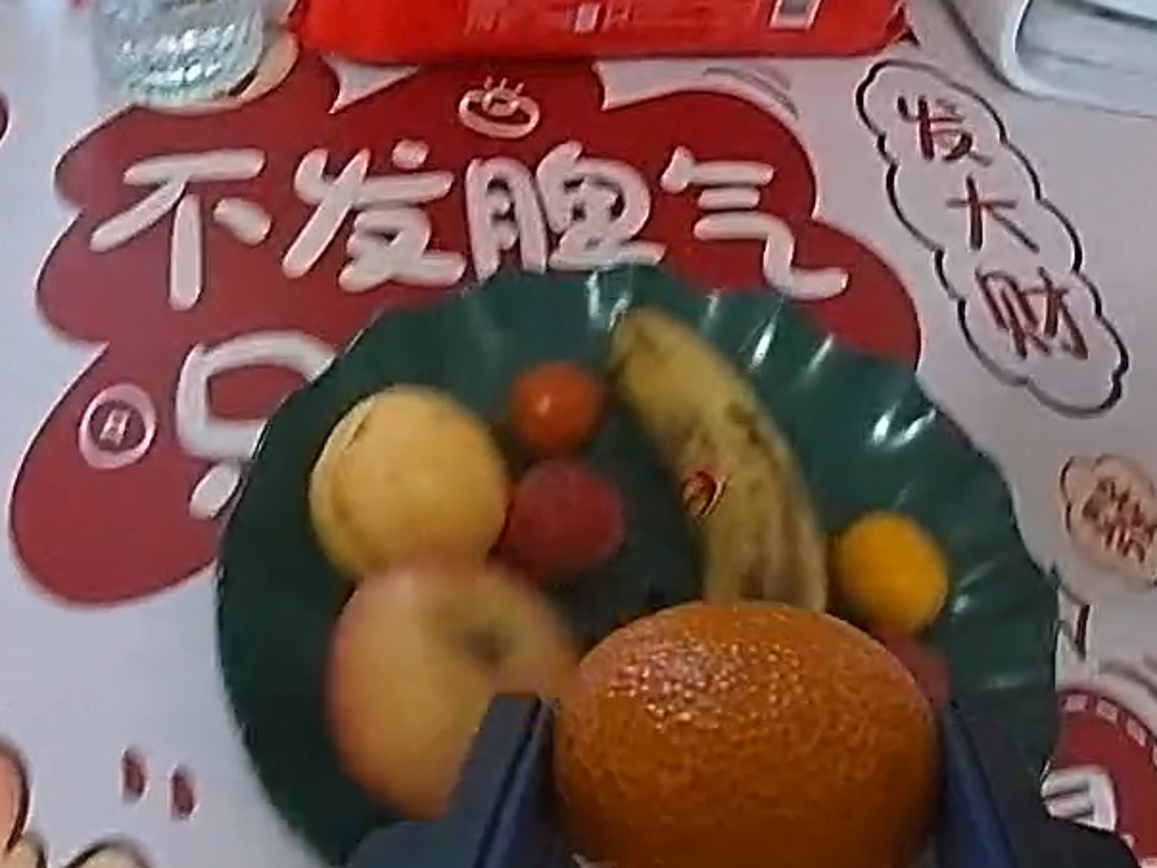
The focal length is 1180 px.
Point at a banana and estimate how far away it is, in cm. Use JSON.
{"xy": [726, 473], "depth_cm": 33.3}
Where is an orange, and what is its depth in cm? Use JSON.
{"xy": [745, 784], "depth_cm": 10.4}
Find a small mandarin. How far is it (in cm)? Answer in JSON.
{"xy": [889, 573], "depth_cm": 33.7}
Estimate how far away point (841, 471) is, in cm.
37.5
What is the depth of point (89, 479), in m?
0.323
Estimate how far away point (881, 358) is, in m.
0.392
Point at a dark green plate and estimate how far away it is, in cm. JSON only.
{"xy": [275, 650], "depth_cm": 28.3}
